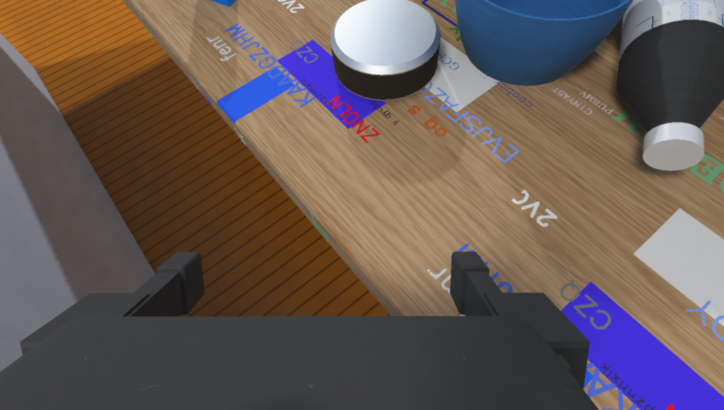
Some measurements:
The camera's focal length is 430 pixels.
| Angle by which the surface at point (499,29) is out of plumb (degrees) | 5° |
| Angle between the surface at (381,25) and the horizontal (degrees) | 0° |
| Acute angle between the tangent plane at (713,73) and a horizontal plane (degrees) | 33° |
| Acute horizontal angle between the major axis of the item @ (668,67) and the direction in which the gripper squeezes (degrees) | 71° |
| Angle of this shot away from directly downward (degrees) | 29° |
